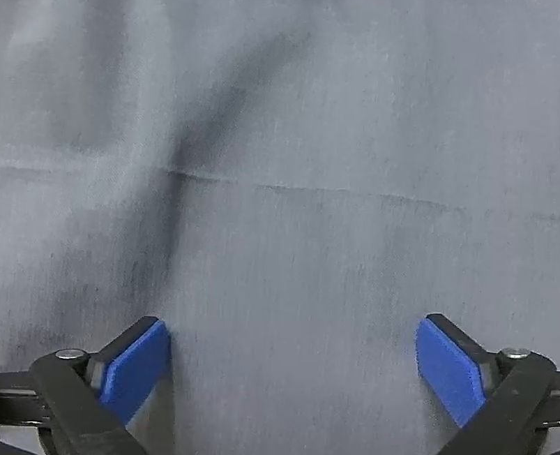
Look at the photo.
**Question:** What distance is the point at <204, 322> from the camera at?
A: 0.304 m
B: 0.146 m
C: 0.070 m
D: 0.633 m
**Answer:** B

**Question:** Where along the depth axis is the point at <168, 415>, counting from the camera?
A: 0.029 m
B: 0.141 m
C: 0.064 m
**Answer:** B

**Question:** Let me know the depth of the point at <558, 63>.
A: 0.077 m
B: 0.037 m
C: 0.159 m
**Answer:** C

